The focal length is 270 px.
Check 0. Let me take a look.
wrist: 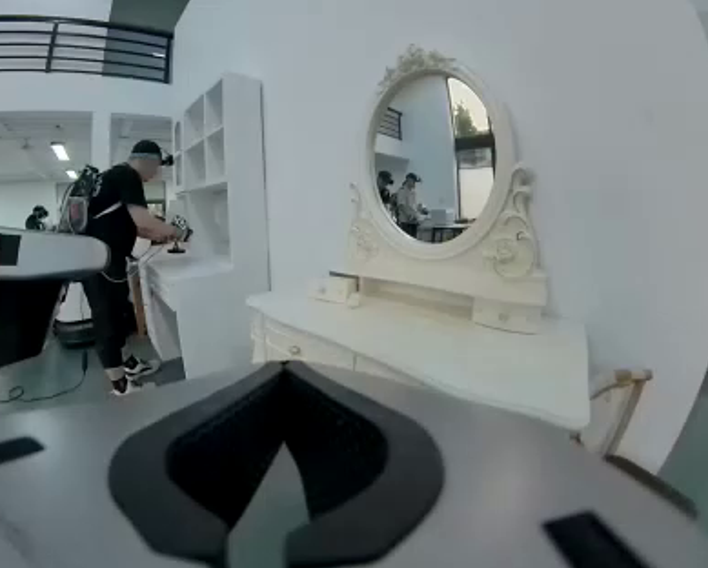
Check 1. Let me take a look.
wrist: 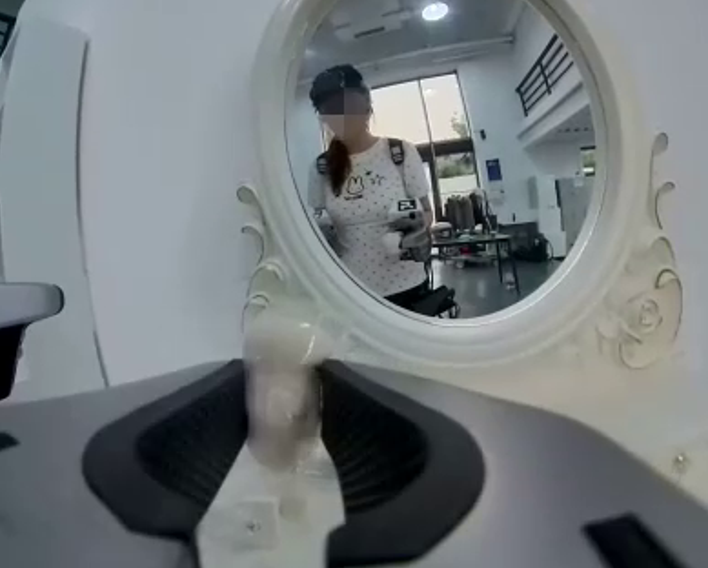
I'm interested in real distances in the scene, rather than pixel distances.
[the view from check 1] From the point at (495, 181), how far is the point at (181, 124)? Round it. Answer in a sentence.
A string stretched from the point at (495, 181) to the point at (181, 124) would measure 0.6 m.
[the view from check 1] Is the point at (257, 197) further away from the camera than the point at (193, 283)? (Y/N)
N
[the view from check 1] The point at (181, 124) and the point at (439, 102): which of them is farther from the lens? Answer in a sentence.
Between the point at (181, 124) and the point at (439, 102), the one lying at greater depth is the point at (181, 124).
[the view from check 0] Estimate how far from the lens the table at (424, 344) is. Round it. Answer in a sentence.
Along the camera's viewing axis, the table at (424, 344) is 0.7 m out.
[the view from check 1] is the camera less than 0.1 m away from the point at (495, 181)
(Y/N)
N
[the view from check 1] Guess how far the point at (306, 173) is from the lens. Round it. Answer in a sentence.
The image puts the point at (306, 173) at a depth of 0.4 m.
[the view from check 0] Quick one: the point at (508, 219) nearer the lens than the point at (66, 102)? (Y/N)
Y
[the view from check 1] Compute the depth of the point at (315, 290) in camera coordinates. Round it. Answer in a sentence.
Measured from the camera, the point at (315, 290) is 0.4 m away.
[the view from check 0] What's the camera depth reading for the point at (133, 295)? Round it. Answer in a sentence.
The point at (133, 295) lies at roughly 1.9 m from the camera.
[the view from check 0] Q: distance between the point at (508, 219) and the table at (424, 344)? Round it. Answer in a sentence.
distance from the point at (508, 219) to the table at (424, 344) is roughly 0.4 m
